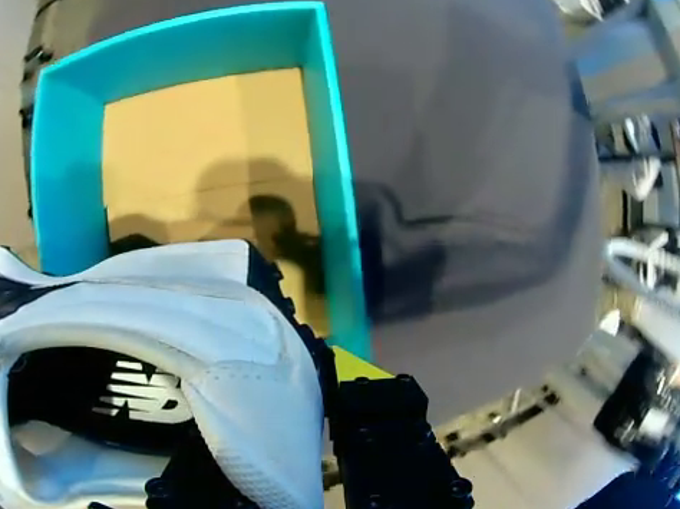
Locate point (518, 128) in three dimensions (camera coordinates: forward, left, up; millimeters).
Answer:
(420, -310, 205)

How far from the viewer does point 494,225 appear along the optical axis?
1.416ft

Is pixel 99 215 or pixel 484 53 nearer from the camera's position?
pixel 99 215

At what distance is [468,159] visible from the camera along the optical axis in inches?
15.97

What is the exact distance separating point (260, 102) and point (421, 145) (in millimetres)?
220

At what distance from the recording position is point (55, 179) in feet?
0.640

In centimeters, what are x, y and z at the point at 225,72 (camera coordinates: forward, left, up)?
(30.3, 13.6, 22.2)

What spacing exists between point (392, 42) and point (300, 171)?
241mm

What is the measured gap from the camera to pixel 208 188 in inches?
13.07

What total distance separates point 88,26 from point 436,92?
1.860ft

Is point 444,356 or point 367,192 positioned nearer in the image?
point 367,192

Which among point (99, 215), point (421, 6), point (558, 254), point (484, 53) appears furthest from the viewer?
point (558, 254)

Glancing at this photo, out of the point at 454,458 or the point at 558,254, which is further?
the point at 454,458

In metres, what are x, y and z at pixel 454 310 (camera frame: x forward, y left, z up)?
(0.437, -0.175, -0.087)

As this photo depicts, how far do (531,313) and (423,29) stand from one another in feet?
1.712

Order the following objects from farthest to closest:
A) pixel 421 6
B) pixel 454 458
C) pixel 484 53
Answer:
pixel 454 458 → pixel 484 53 → pixel 421 6

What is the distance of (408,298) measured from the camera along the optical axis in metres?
0.416

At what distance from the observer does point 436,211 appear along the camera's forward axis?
0.406m

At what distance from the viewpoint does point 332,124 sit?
230 mm

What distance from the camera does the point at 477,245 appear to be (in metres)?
0.429

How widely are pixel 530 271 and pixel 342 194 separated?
16.36 inches

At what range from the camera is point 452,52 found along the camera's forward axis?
37.6 cm

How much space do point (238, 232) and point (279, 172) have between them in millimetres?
87
